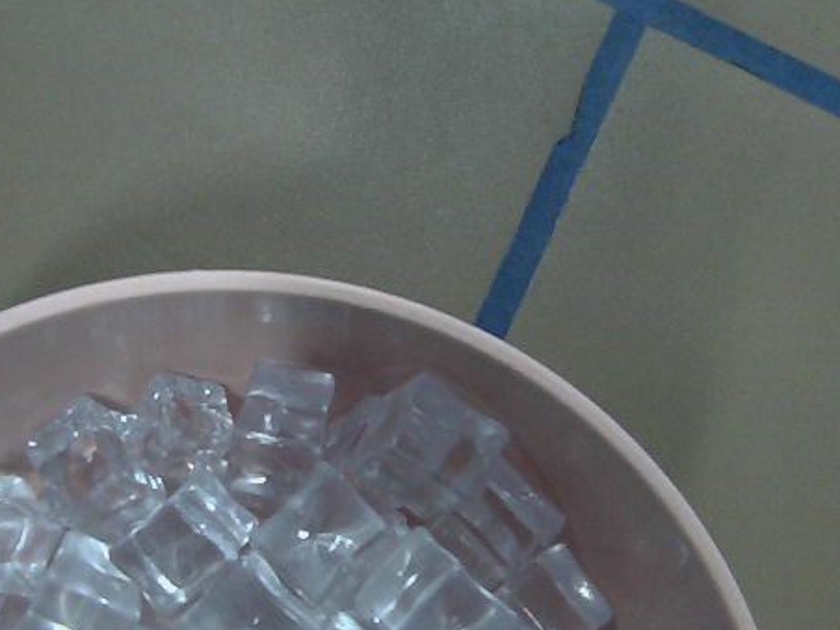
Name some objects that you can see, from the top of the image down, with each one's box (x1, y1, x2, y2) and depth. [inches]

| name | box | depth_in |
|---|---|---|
| clear plastic cube | [136, 372, 234, 481] | 7.8 |
| clear plastic cube | [331, 374, 509, 522] | 7.3 |
| clear plastic cube | [26, 396, 165, 545] | 7.8 |
| clear plastic cube | [253, 463, 385, 602] | 7.3 |
| clear plastic cube | [112, 472, 256, 613] | 7.5 |

